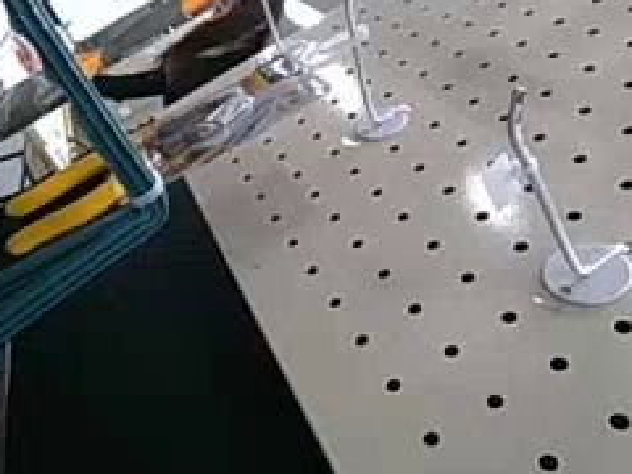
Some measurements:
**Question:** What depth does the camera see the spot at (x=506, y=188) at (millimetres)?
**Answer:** Approximately 221 millimetres

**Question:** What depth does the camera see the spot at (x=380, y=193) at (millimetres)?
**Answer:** Approximately 352 millimetres

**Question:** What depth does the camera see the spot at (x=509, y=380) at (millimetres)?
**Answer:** Approximately 241 millimetres

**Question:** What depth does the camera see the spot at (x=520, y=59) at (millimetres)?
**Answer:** Approximately 395 millimetres

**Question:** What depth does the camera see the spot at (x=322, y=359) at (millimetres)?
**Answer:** Approximately 276 millimetres

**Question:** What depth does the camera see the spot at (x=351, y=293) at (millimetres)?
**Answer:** Approximately 299 millimetres

